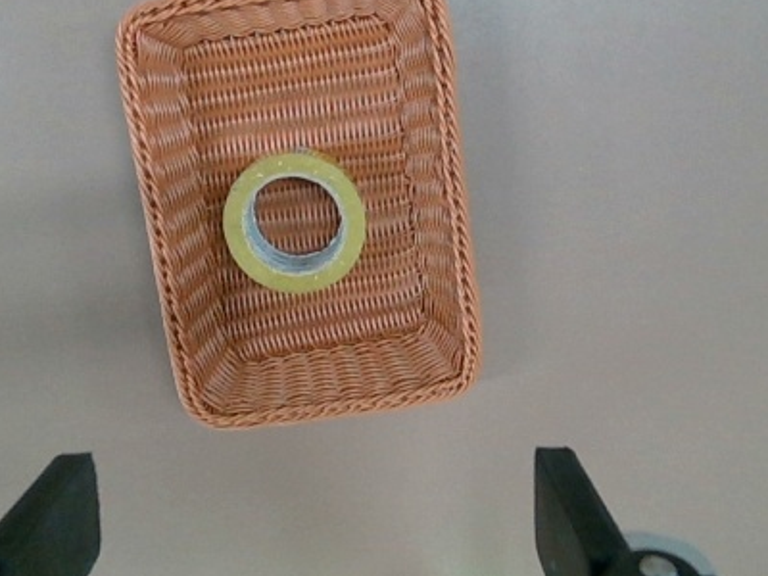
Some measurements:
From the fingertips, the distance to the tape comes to 17 inches.
